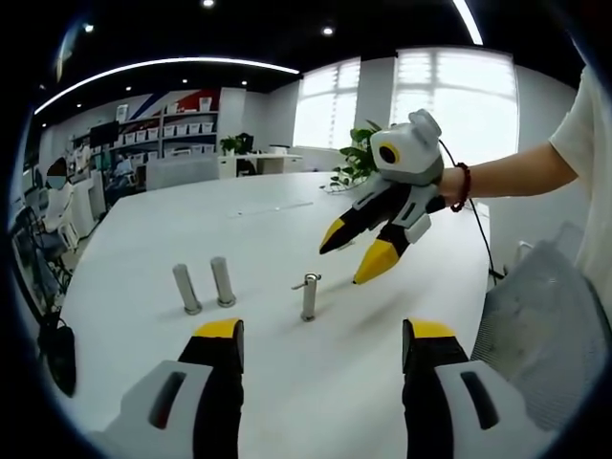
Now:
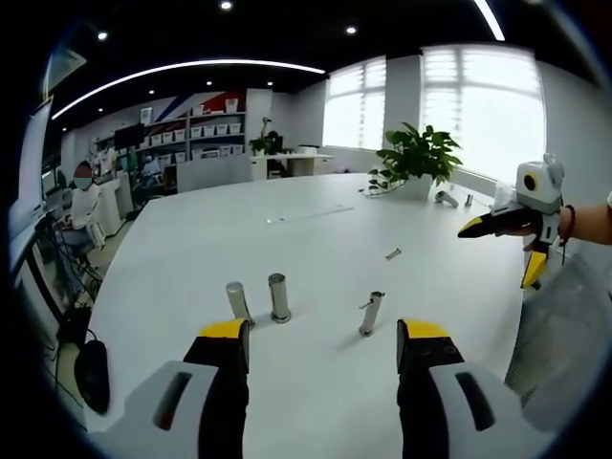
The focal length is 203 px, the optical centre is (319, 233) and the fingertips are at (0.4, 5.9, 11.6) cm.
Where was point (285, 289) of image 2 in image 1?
[226, 273]
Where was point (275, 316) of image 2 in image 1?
[221, 300]
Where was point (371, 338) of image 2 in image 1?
[313, 322]
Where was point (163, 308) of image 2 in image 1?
[127, 297]
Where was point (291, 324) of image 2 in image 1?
[236, 308]
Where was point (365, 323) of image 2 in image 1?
[306, 309]
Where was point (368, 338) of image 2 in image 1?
[311, 323]
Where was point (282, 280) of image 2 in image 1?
[223, 263]
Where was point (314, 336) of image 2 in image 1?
[256, 319]
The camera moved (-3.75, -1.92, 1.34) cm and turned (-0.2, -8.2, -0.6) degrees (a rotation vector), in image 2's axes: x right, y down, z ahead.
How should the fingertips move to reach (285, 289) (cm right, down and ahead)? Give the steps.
Same point in image 1: (226, 273)
Lens distortion: too large to triangulate
Depth by eye ≈ 22.5 cm
Right of the camera ≈ -4.0 cm
Down from the camera ≈ 6.4 cm
Offset = (right, down, depth) − fingertips = (-4.0, 6.4, 22.5) − (0.4, 5.9, 11.6) = (-4.4, 0.5, 10.9) cm
Between the fingers? no
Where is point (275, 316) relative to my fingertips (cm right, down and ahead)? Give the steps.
Same point in image 1: (221, 300)
Lens distortion: too large to triangulate
Depth by eye ≈ 23.7 cm
Right of the camera ≈ -5.5 cm
Down from the camera ≈ 10.4 cm
Offset = (right, down, depth) − fingertips = (-5.5, 10.4, 23.7) − (0.4, 5.9, 11.6) = (-5.9, 4.5, 12.1) cm
Between the fingers? no
